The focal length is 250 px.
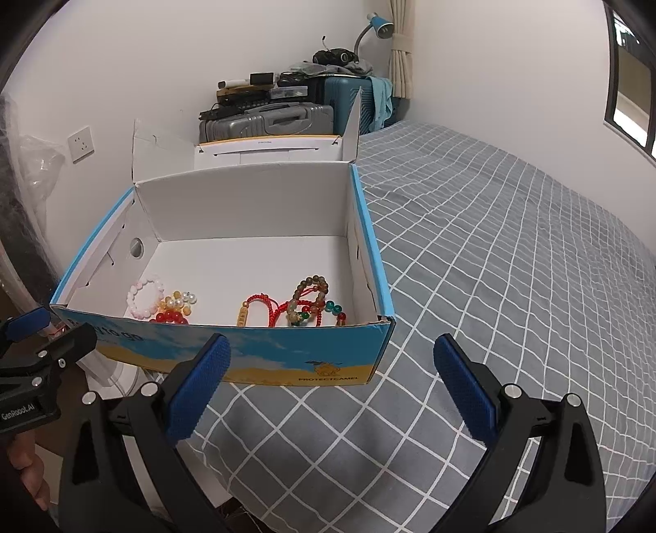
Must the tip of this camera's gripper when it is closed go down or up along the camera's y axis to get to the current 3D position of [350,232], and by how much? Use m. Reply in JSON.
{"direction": "up", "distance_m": 0.081}

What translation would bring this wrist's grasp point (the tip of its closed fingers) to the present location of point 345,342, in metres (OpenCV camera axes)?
(0.006, 0.012, 0.029)

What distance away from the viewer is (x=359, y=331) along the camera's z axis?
150 mm

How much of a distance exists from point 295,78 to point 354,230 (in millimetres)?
855

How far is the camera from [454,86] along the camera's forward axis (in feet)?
2.82

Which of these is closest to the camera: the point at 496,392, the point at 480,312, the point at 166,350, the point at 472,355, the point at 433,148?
the point at 496,392

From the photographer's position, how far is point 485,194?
2.034 ft

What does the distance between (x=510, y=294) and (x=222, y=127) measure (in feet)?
2.59

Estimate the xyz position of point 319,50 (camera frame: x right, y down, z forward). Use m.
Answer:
(-0.071, -1.003, 0.847)

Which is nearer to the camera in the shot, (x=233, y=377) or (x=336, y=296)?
(x=233, y=377)

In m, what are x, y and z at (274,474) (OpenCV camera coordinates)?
(-0.052, 0.182, 0.161)

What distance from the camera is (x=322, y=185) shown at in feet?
1.05

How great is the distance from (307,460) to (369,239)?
0.20 m

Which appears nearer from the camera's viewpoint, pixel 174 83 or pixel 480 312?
pixel 480 312

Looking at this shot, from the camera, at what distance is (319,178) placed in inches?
12.33

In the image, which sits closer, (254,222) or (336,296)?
(336,296)

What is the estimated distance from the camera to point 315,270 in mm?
328

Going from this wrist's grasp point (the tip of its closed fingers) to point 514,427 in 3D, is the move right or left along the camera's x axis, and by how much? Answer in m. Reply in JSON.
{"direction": "right", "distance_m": 0.050}

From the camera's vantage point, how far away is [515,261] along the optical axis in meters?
0.39

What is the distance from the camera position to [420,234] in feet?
1.40

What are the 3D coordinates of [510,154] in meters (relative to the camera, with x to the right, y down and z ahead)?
(0.780, -0.501, 0.836)

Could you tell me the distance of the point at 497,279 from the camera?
347mm

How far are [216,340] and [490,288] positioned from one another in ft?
1.21

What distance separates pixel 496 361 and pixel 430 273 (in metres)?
0.16

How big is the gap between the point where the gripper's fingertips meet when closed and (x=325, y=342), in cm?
3.2

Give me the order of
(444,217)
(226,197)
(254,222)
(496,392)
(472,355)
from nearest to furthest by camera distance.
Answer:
1. (496,392)
2. (472,355)
3. (226,197)
4. (254,222)
5. (444,217)

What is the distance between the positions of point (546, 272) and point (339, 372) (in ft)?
1.53
